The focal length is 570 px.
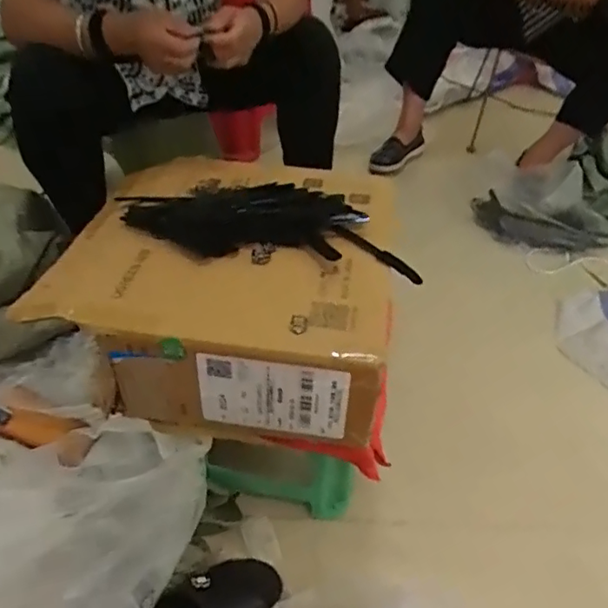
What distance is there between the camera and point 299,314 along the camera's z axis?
0.575 meters

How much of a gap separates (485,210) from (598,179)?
0.333 metres

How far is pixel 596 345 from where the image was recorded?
1.089 meters

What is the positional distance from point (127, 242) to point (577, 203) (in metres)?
1.064

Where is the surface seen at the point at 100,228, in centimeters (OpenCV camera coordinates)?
(-25.0, -9.2, 70.1)

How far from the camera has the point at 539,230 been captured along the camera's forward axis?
4.345ft

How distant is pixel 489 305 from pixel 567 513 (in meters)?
0.377

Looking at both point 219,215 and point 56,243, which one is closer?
point 219,215

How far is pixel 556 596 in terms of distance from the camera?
75.3 cm

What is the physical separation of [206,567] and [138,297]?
1.207 ft

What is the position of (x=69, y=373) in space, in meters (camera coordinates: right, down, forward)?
(-0.342, 0.102, 0.833)

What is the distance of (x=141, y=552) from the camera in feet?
2.008

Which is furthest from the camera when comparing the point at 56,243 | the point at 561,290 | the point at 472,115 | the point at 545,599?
the point at 472,115

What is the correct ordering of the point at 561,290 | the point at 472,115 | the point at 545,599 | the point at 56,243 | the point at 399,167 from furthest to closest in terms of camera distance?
the point at 472,115
the point at 399,167
the point at 561,290
the point at 56,243
the point at 545,599

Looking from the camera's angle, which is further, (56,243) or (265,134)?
(265,134)

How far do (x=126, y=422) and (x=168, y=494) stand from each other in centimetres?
16.5

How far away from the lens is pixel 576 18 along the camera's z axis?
1332 mm

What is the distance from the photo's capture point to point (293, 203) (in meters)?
0.723

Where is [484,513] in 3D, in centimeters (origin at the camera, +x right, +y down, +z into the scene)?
(24.3, 28.2, 77.0)

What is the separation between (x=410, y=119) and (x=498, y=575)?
1.126 m

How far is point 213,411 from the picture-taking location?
0.610 meters

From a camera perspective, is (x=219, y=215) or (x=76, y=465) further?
(x=76, y=465)

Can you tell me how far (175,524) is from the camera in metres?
0.630
